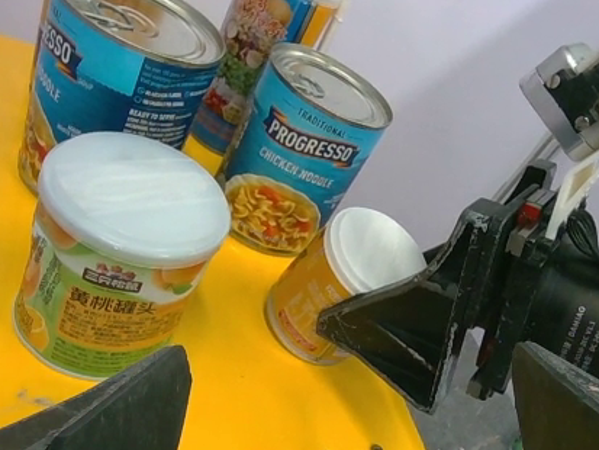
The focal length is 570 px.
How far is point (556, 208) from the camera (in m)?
0.226
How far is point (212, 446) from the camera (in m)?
0.263
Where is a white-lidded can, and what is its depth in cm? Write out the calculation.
Pixel: (131, 222)
Endpoints: (33, 241), (202, 274)
Apparent size = sqrt((202 - 33)^2 + (274 - 241)^2) = 172 px
Actual size: about 6.7 cm
Distance from the camera = focal length * actual size / apparent size = 570 * 6.7 / 172 = 22.2 cm
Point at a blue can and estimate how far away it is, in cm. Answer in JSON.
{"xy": [314, 124], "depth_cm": 32.3}
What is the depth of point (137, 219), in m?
0.216
